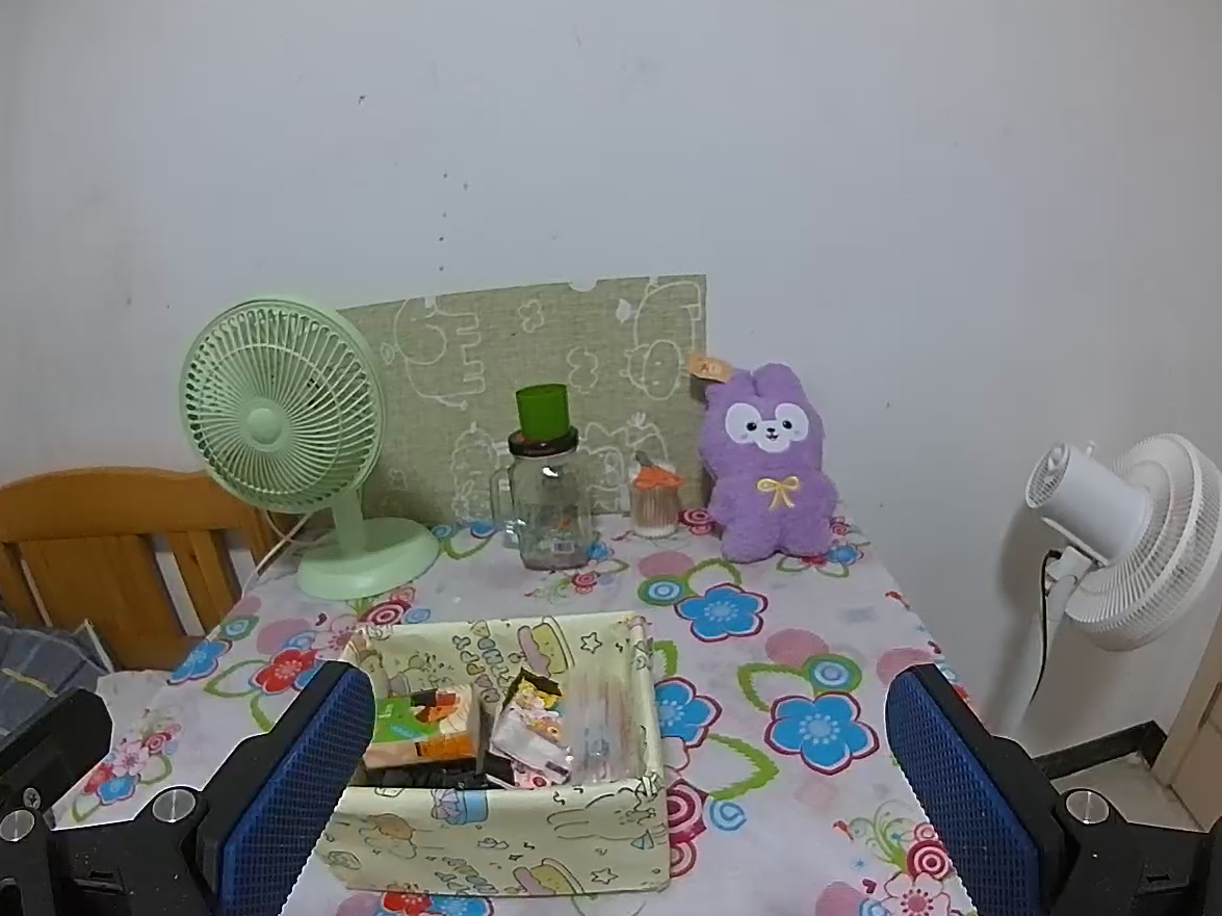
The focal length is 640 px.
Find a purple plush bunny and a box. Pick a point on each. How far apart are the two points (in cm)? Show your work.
Purple plush bunny: at (763, 436), depth ≈ 66.0 cm
Box: at (567, 839), depth ≈ 28.2 cm
Difference in the image plane ≈ 28.5 cm
Depth difference = 66.0 - 28.2 = 37.8 cm
Distance = sqrt(difference in the image plane^2 + depth difference^2) = sqrt(28.5^2 + 37.8^2) = 47.3 cm
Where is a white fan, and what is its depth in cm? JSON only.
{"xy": [1144, 524], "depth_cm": 58.8}
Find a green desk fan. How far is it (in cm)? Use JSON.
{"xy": [278, 393], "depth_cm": 50.7}
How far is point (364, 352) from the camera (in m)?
0.530
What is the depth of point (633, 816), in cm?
27.7
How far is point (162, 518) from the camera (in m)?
0.762
